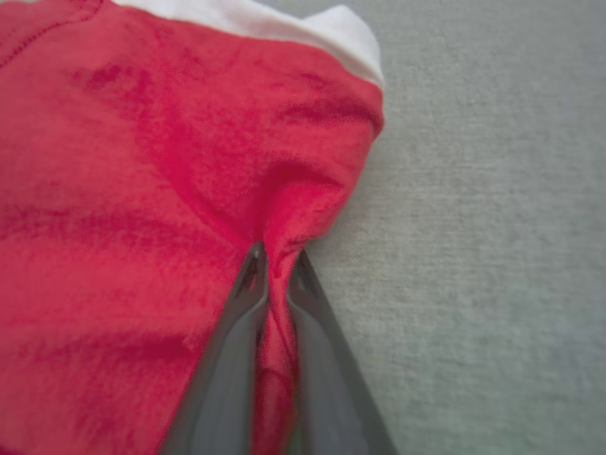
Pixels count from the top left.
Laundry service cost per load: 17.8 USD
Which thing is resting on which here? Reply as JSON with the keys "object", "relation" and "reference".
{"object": "red cloth", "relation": "on", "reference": "grey surface"}
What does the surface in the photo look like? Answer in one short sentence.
It is a plain, flat, greyish surface.
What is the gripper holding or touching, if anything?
The edge of some fabric
Kindly provide the distance between the red garment located at (83, 222) and pixel (533, 105).
165 mm
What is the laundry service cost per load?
17.8 USD
